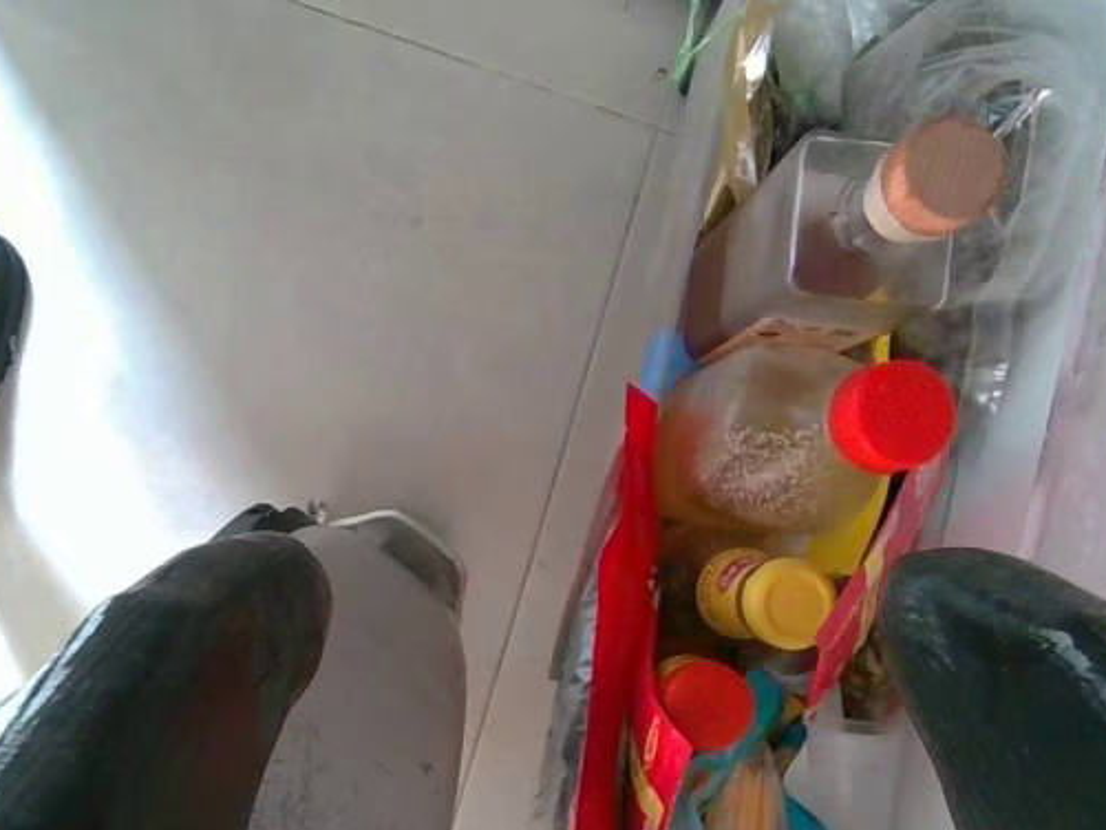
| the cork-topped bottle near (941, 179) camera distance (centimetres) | 29.3 |
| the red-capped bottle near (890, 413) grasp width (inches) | 3.0 |
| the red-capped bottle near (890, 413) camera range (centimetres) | 30.8 |
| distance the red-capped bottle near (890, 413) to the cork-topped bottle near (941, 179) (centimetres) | 7.8 |
